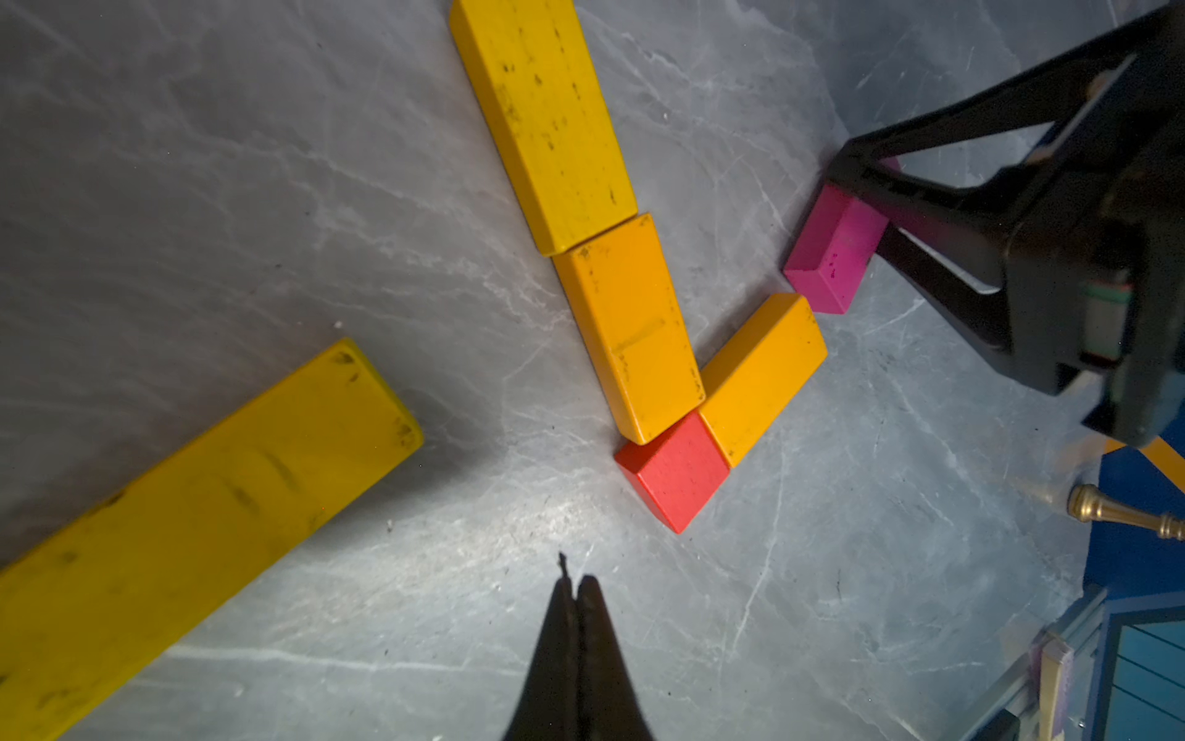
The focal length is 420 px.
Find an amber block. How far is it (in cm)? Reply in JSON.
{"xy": [632, 328], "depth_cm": 12.4}
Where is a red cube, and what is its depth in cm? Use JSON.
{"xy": [673, 470], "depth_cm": 13.9}
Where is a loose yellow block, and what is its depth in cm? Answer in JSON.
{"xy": [193, 514], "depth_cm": 8.4}
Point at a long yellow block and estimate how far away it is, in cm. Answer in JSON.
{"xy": [544, 116], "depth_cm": 10.6}
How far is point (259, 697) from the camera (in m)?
0.107
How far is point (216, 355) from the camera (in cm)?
9.4
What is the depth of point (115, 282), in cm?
8.6
